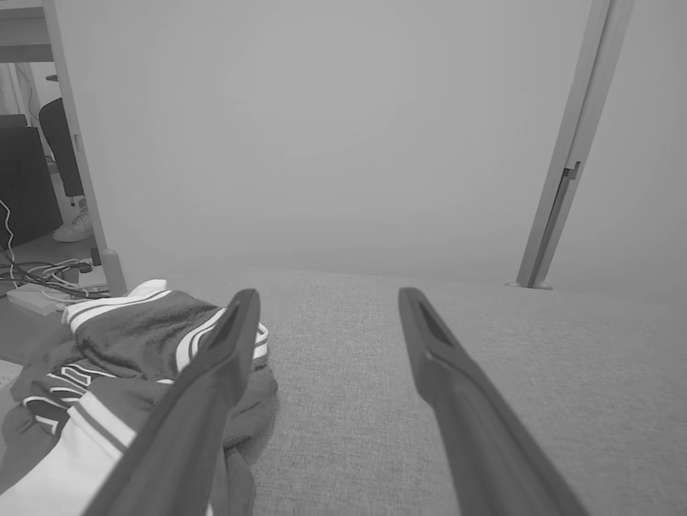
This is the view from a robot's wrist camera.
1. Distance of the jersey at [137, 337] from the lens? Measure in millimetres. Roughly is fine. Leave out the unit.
270
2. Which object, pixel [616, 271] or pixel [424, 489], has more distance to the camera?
pixel [616, 271]
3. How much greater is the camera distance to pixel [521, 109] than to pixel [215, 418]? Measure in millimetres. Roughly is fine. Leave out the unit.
581
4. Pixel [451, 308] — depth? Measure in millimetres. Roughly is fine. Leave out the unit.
401
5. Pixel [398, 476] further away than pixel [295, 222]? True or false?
false
